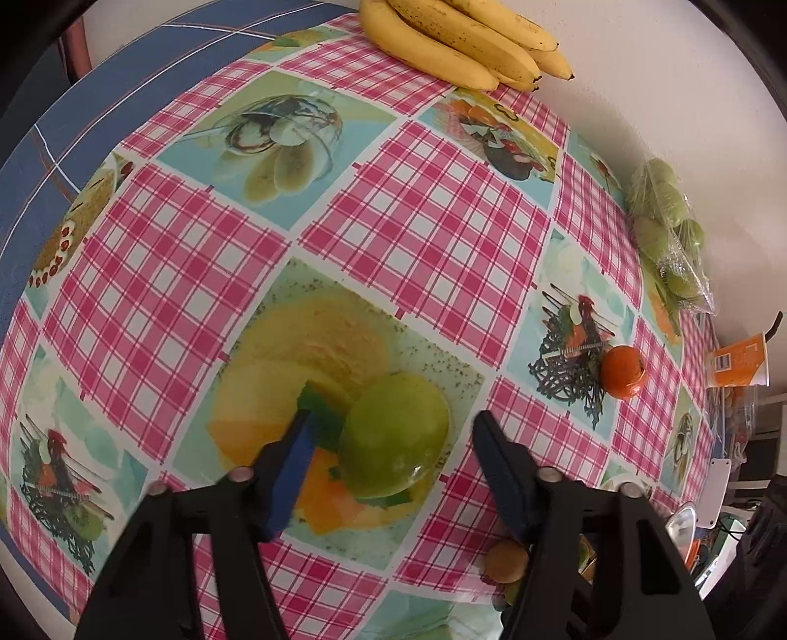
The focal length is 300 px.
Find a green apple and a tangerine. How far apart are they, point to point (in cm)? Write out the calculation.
Green apple: pixel (396, 435), depth ≈ 10.0 cm
Tangerine: pixel (623, 371), depth ≈ 15.2 cm
Offset in the image plane ≈ 14.9 cm
Depth offset = 15.2 - 10.0 = 5.2 cm
Distance = sqrt(offset in the image plane^2 + depth offset^2) = sqrt(14.9^2 + 5.2^2) = 15.8 cm
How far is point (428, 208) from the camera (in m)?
0.157
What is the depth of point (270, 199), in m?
0.134
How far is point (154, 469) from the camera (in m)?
0.096
